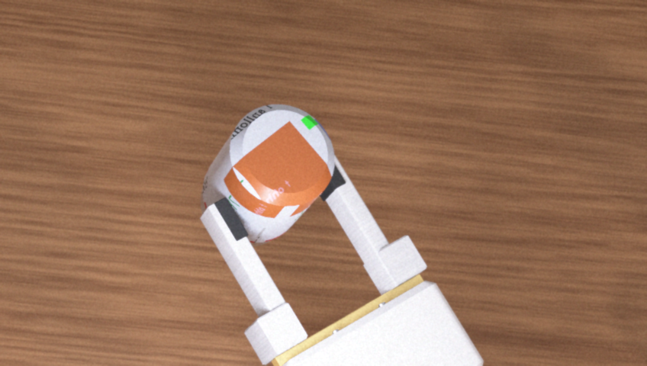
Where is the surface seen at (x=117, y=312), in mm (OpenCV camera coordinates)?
(-149, 94, 1032)

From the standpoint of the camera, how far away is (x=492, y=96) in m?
1.148

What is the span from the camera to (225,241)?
0.828 m

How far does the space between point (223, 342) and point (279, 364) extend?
22.3cm

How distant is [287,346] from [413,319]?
0.079 metres

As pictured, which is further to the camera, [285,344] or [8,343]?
[8,343]

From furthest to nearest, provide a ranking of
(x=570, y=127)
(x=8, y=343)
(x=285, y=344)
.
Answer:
(x=570, y=127), (x=8, y=343), (x=285, y=344)

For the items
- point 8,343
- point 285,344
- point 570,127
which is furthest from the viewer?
point 570,127

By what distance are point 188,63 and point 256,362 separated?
9.80 inches

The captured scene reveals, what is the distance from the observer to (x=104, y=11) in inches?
44.47

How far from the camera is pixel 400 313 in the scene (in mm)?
832

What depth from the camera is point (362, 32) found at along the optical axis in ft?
3.790

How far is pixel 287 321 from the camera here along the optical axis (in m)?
0.814

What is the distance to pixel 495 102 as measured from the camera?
1146 millimetres

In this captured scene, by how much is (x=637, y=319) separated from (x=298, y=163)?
393mm

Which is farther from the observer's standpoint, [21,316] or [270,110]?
[21,316]

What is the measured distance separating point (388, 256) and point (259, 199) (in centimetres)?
9.3

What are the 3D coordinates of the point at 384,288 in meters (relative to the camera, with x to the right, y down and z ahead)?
(0.037, 0.064, 0.860)

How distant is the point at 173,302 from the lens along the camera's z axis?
1.041 metres

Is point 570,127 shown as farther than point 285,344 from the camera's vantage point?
Yes

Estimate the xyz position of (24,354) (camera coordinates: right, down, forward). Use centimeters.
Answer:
(-21.2, 12.2, 101.0)

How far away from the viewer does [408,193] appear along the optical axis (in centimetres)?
110.3

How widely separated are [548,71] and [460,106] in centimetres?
8.5
